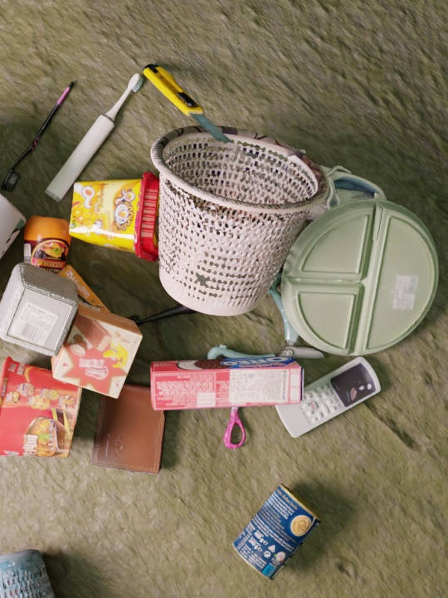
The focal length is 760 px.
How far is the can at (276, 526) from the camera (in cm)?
105.4
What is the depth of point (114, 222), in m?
1.006
